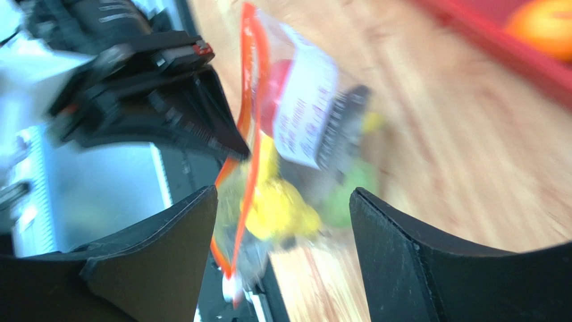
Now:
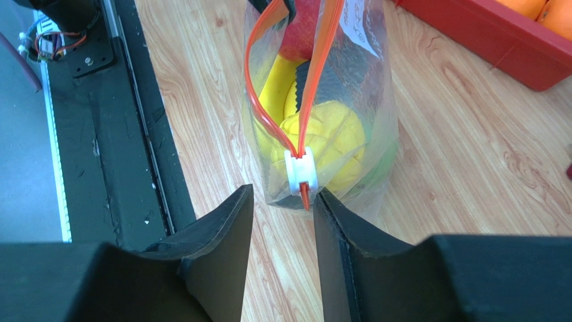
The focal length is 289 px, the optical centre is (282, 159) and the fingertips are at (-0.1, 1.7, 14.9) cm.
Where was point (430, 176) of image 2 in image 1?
[454, 205]
